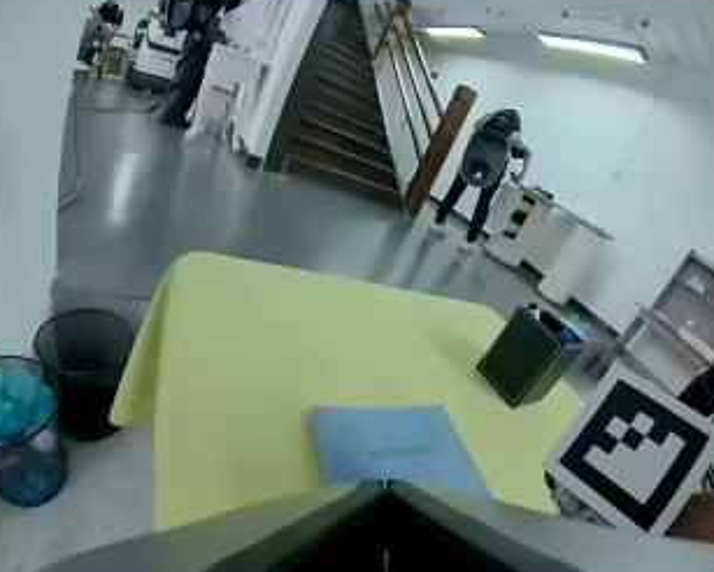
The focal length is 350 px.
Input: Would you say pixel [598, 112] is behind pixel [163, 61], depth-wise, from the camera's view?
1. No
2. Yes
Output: 1
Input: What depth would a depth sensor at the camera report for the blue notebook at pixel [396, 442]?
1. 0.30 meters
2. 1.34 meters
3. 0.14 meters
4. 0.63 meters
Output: 1
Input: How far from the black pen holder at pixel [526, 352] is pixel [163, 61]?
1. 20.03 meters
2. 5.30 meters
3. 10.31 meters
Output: 2
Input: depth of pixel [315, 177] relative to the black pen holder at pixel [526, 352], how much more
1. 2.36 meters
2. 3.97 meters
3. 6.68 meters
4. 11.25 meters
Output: 1
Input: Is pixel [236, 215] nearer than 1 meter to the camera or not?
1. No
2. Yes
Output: 1
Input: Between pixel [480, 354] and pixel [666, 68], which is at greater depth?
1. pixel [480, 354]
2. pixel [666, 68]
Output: 2
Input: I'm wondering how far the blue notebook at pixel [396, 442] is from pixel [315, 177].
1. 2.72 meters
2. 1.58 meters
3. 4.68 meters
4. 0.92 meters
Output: 1
